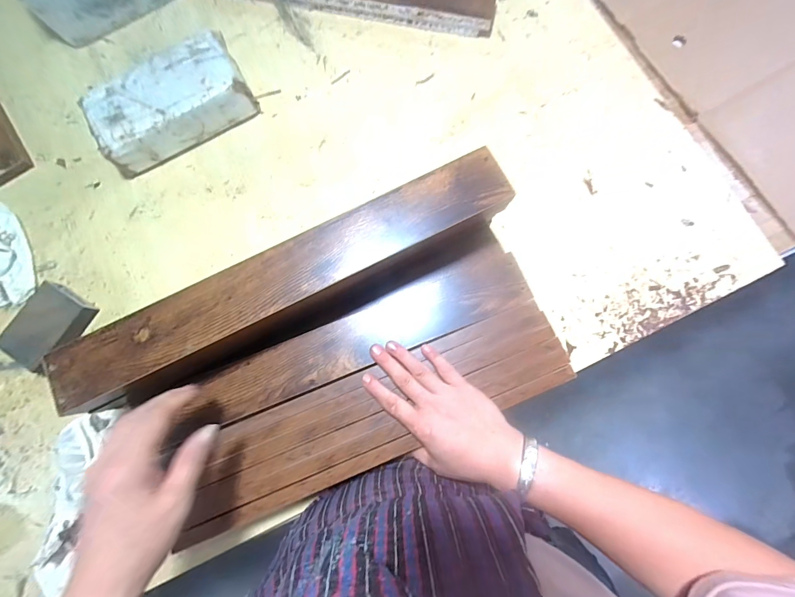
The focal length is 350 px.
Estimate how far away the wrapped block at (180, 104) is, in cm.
48.0
